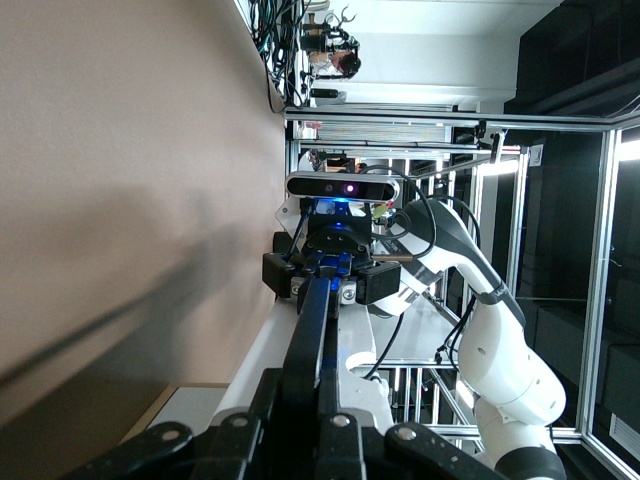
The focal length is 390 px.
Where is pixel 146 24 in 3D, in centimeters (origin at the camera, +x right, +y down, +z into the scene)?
(-15.7, -19.6, 34.2)

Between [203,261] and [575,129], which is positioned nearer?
[203,261]

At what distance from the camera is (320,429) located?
11.3 cm

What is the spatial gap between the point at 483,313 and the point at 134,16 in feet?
1.905

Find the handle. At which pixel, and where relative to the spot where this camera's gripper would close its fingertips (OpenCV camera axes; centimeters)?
[311, 331], offset (0.5, -2.4, 0.7)

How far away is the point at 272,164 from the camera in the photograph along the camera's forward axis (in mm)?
1144

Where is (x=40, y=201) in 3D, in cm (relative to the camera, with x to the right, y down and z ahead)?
(-16.3, -2.5, 22.1)

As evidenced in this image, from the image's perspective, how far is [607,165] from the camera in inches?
57.33

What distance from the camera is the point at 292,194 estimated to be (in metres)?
0.378

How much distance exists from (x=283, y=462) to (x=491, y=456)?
65.4 centimetres

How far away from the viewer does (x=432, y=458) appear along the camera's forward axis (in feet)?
0.320

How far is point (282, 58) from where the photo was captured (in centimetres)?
114.5

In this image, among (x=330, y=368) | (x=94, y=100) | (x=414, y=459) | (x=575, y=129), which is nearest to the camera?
(x=414, y=459)

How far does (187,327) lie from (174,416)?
5.02 inches

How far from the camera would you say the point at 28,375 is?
0.706 ft

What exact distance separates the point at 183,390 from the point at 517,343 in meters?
0.472

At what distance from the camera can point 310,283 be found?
0.236 m

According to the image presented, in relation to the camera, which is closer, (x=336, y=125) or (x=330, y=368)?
(x=330, y=368)
